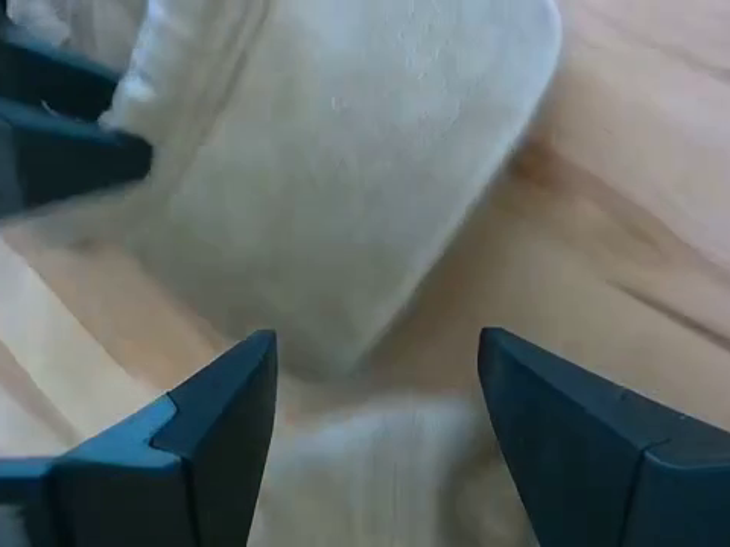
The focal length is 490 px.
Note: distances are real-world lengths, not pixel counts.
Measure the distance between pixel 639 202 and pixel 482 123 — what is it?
0.152 feet

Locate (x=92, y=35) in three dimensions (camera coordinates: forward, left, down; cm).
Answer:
(21.1, 12.0, -10.5)

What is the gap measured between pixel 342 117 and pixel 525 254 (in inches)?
2.81

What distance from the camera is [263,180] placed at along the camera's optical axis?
0.165m

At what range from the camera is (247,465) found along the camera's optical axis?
80mm

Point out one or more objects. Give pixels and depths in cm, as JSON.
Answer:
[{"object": "beige hat", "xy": [344, 167], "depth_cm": 16.0}]

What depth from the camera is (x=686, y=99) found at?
12.3cm

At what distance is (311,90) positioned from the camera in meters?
0.161

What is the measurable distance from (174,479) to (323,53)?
14.3 centimetres

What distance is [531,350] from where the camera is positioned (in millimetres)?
93

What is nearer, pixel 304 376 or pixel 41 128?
pixel 41 128

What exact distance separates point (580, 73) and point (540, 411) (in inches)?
3.77

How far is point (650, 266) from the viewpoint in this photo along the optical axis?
126mm

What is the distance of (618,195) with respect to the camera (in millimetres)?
129

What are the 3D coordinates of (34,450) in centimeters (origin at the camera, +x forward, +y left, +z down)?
(23.1, 16.1, 8.7)

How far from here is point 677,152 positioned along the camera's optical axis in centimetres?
12.4

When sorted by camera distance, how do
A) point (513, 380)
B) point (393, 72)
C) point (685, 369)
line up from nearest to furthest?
1. point (513, 380)
2. point (685, 369)
3. point (393, 72)

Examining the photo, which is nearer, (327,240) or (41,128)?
(41,128)
